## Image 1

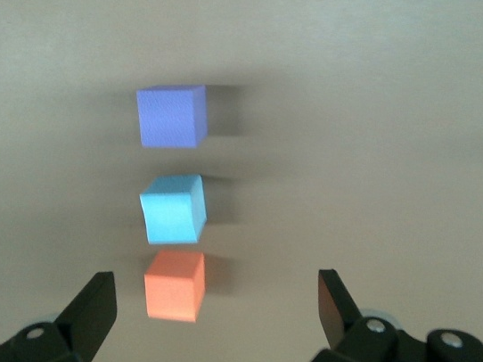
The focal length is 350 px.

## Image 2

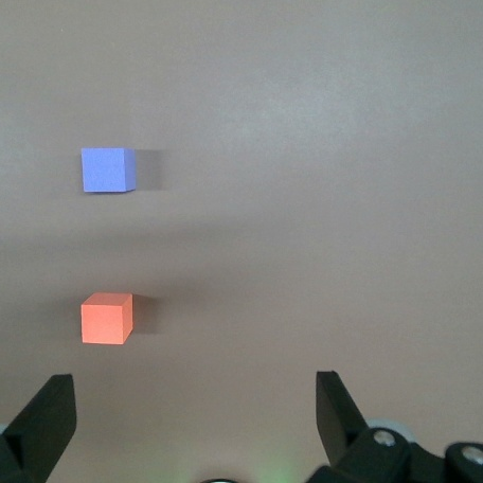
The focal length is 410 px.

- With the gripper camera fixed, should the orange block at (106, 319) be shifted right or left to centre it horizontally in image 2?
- right
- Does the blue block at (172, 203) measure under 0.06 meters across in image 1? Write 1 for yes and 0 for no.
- 0
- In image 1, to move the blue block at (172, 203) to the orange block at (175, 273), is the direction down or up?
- down
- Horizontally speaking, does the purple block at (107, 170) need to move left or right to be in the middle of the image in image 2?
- right
